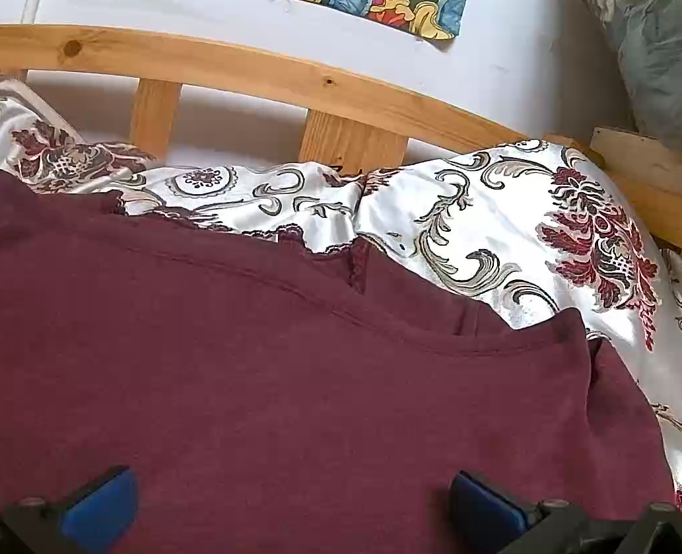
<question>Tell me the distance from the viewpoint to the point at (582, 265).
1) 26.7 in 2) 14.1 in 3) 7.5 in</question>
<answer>2) 14.1 in</answer>
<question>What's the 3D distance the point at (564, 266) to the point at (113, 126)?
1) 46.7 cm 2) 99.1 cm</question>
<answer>1) 46.7 cm</answer>
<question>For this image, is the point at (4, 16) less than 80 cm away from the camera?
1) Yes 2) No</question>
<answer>1) Yes</answer>
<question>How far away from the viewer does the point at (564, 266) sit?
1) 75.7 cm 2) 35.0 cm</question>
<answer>2) 35.0 cm</answer>
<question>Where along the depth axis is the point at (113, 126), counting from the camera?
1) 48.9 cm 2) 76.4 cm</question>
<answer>1) 48.9 cm</answer>
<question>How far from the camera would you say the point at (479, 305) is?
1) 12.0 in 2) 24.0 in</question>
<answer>1) 12.0 in</answer>
